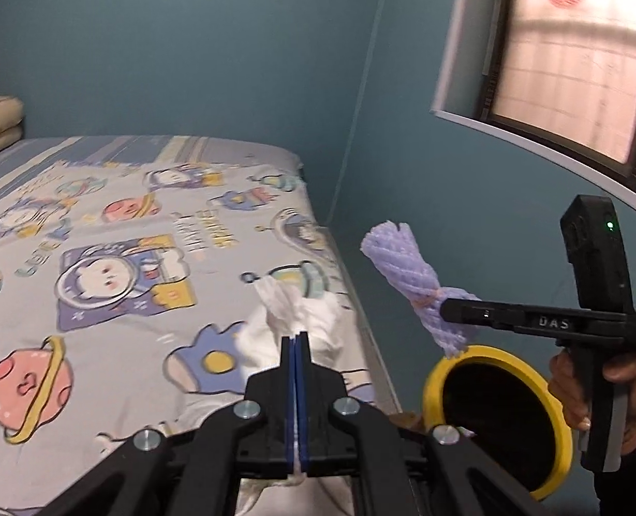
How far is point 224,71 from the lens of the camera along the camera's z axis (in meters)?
1.44

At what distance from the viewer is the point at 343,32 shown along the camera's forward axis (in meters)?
1.43

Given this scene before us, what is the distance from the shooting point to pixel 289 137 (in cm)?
170.3

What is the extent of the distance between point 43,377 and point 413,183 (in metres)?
1.14

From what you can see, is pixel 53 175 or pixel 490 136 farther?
pixel 53 175

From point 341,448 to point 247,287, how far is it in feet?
1.69

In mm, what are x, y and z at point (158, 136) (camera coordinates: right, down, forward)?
(-864, -684, 1506)

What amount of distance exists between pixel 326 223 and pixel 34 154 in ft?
5.76

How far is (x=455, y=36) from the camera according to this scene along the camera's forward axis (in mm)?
800

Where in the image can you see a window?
(601, 45)

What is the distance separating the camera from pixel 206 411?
1.106 ft

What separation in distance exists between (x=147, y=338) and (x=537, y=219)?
0.75m

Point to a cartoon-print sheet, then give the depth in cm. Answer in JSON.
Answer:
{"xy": [83, 252], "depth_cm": 53.7}

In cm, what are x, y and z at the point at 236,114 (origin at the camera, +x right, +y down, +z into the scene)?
(-43.5, -79.7, 158.1)

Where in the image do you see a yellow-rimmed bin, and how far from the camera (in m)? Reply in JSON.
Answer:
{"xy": [438, 371], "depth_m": 0.395}

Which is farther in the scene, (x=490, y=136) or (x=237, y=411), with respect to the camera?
(x=490, y=136)

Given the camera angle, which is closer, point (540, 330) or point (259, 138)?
point (540, 330)

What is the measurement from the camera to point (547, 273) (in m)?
0.51

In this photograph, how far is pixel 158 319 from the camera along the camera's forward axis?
0.45 meters

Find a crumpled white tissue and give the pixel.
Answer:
(290,317)

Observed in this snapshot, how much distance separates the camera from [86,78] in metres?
1.24
